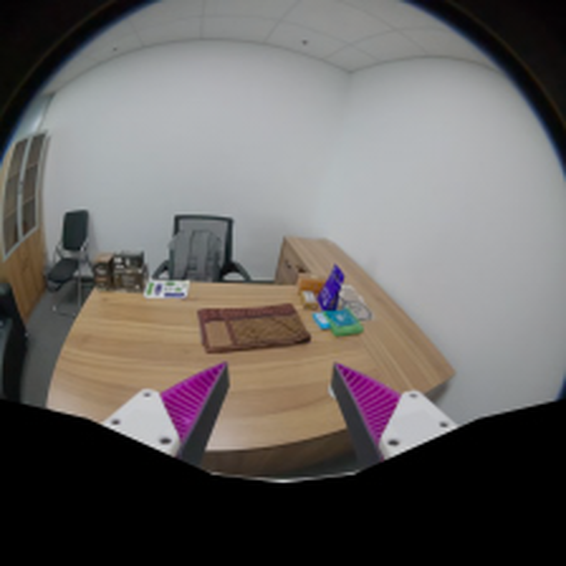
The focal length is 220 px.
(1) Point to a desk, then give the depth in centimeters.
Solution: (127, 355), 52 centimeters
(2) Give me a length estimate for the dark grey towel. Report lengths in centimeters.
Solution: I can't answer that: there isn't a dark grey towel in the photo.
(3) From end to end, how long is the brown towel? Report lengths in centimeters.
Solution: 37 centimeters
